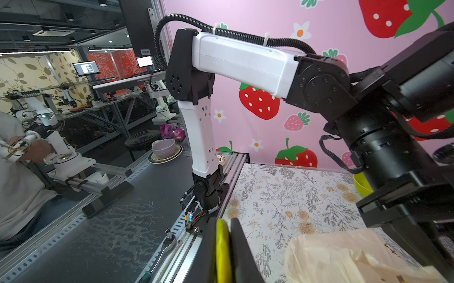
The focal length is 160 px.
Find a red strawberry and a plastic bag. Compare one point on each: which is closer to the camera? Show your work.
Red strawberry: pixel (259, 101), depth ≈ 63.4 cm
Plastic bag: pixel (172, 131), depth ≈ 88.5 cm
Comparison: 63.4 < 88.5
Answer: red strawberry
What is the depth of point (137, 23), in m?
0.656
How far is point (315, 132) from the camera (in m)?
0.607
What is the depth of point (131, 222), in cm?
51.5
